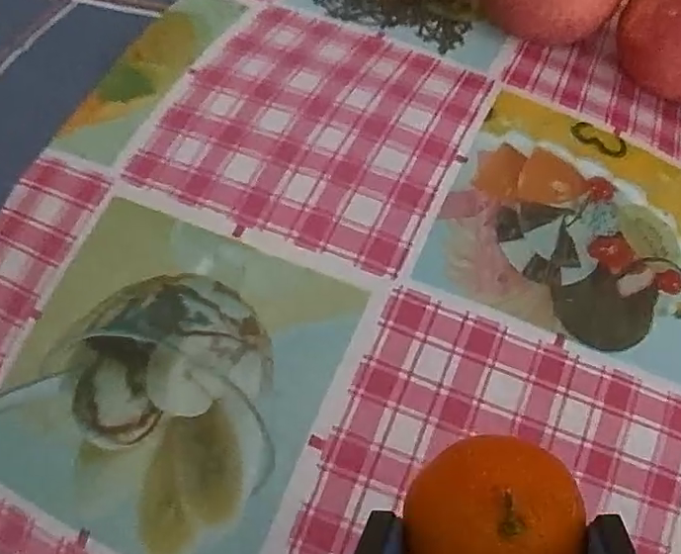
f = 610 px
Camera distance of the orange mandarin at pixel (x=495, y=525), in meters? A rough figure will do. Close to 0.10 m.
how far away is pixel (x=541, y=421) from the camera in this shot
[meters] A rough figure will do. Roughly 0.19 m from the viewpoint.
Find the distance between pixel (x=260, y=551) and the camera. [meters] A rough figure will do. It's about 0.17 m away.
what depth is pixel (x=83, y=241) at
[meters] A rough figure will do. I'd estimate 0.22 m.
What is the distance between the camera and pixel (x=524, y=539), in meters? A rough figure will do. Somewhere near 0.10 m.
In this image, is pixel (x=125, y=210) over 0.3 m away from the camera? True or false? false
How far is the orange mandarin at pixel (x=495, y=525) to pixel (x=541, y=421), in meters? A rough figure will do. Around 0.09 m.
